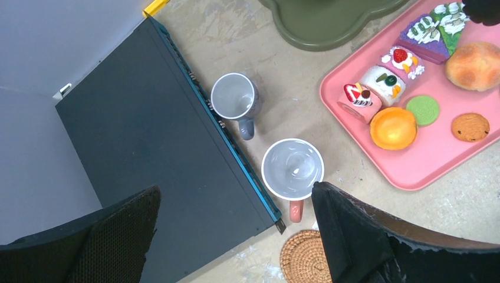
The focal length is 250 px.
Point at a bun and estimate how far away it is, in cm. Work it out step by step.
Location: (474, 64)
Opposite edges: (472, 42), (472, 90)
Apparent size = 90 - 42 = 48 px
Actual size ~ 6.4 cm
Distance = focal length * actual size / apparent size = 250 * 6.4 / 48 = 33.3 cm
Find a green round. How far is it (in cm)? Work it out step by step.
Location: (423, 109)
Opposite edges: (415, 97), (433, 121)
Apparent size = sqrt((433 - 415)**2 + (121 - 97)**2) = 30 px
Actual size ~ 4.3 cm
Distance = focal length * actual size / apparent size = 250 * 4.3 / 30 = 35.8 cm
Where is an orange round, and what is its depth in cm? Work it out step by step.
Location: (394, 127)
Opposite edges: (393, 107), (393, 150)
Apparent size = 150 - 107 = 43 px
Actual size ~ 6.3 cm
Distance = focal length * actual size / apparent size = 250 * 6.3 / 43 = 36.6 cm
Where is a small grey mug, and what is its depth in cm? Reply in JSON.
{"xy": [235, 97], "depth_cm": 39.9}
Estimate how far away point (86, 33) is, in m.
0.52
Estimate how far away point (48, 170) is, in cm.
50.4
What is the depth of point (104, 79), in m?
0.50
